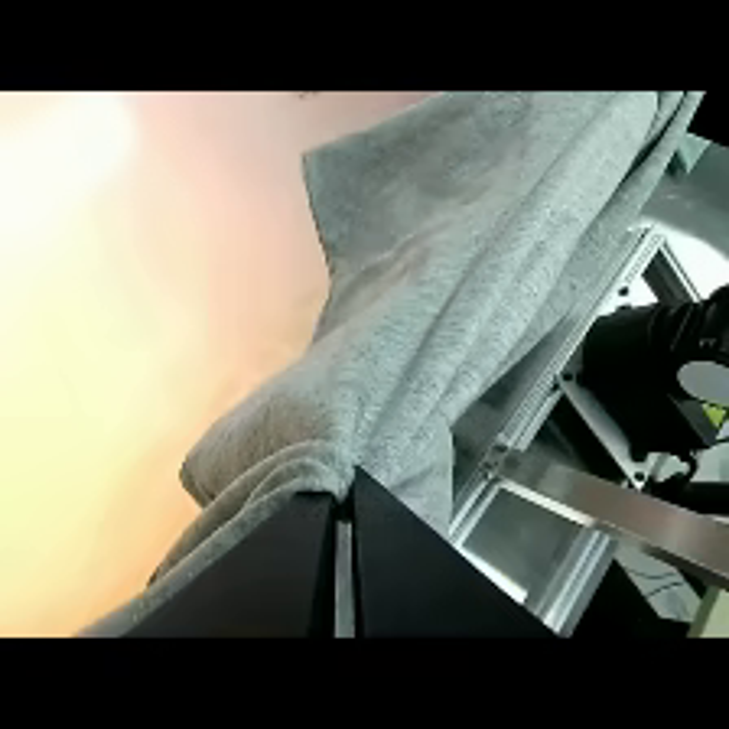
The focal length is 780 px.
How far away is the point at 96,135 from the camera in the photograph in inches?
20.20

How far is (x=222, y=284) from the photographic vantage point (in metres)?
0.560

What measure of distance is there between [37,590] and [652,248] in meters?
0.661

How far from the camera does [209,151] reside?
0.562 meters

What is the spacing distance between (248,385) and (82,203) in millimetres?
166

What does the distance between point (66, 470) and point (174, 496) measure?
0.241ft

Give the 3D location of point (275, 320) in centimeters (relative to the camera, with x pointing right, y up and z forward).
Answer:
(-4.8, 4.1, 58.0)

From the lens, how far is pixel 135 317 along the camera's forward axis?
52.0cm

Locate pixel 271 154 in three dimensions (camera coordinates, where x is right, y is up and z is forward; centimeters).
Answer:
(-5.1, 16.8, 59.1)

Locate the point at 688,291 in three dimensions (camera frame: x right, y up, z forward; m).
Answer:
(0.370, 0.091, 0.830)

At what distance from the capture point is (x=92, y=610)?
48.3 centimetres

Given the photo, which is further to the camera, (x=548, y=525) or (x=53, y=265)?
(x=548, y=525)

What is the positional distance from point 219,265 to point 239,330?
0.159 ft

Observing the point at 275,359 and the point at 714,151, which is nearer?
the point at 275,359

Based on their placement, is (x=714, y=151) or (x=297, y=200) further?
(x=714, y=151)

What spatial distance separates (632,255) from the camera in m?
0.797

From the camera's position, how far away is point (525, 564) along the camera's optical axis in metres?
0.677

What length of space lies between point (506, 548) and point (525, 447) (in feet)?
0.289

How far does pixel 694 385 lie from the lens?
2.076 ft

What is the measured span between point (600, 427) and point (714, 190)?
38.5 centimetres

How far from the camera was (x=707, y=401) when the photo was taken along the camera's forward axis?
24.99 inches
